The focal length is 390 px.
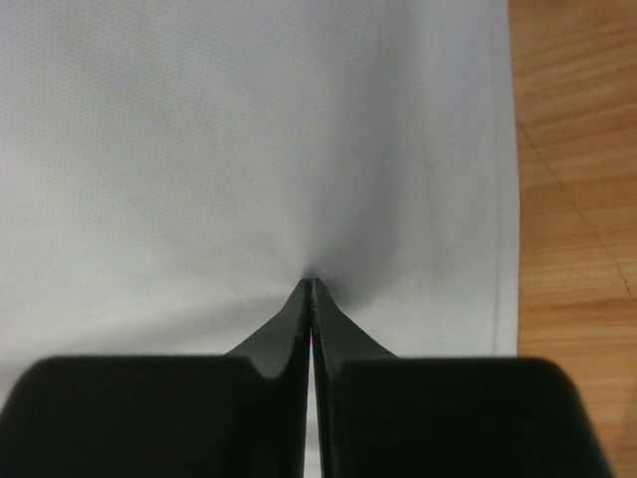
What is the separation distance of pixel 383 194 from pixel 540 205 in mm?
50

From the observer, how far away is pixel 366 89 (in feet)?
0.346

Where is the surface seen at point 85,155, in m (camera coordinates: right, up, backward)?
(-0.075, 0.027, -0.125)

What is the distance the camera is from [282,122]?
113 mm

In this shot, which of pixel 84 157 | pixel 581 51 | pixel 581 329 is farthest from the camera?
pixel 581 329

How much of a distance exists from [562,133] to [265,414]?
4.36 inches

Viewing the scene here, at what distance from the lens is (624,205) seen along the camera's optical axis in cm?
11.9

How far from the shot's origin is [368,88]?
0.105m

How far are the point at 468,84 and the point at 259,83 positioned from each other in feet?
0.187

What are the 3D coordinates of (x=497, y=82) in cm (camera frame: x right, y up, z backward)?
(4.9, 4.1, -10.2)

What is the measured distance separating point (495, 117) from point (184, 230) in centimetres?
10.8

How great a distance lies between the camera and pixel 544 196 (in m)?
0.120

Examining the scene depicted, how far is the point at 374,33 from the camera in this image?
97 millimetres

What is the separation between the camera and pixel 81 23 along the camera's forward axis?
102 millimetres

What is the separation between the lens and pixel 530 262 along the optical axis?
135 mm

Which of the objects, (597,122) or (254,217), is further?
(254,217)

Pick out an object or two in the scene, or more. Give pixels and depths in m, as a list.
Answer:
- cloth (199, 149): 0.121 m
